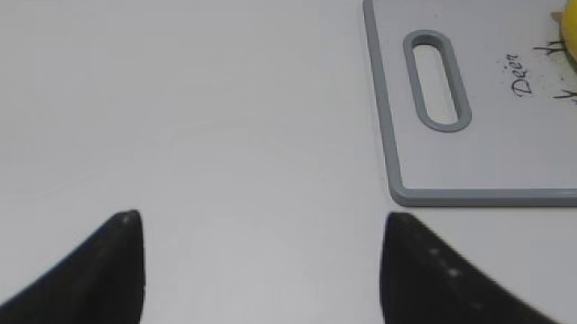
**Question:** Give your best guess for how wide the handle is. Answer in centimeters.
**Answer:** I'd estimate 4.0 centimetres.

**Question:** Distance from the cutting board at pixel (519, 140) to the handle at pixel (423, 36)? Answer in centimeters.
**Answer:** About 12.3 centimetres, straight-line.

**Question:** Between the handle and the cutting board, which is further from where the shot was taken?
**Answer:** The farther one is the handle.

